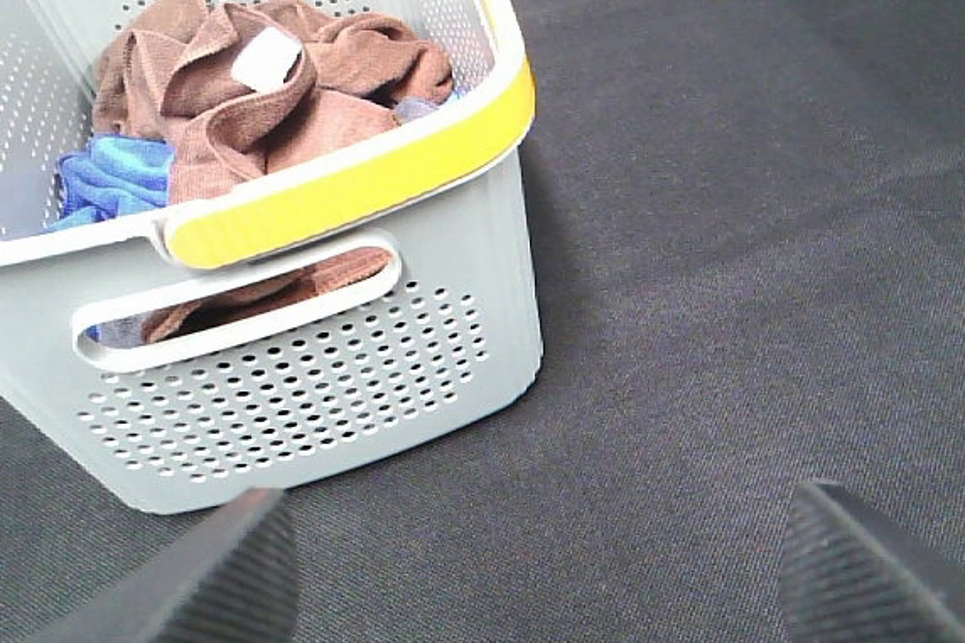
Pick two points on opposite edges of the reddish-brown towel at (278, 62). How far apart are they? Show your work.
Real size ≈ 20.7 cm
Opposite edges: (98, 131), (393, 19)
Size in pixels = √((393 - 98)² + (131 - 19)²) = 316 px
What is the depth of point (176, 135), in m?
0.474
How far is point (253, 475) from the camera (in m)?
0.405
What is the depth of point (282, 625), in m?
0.114
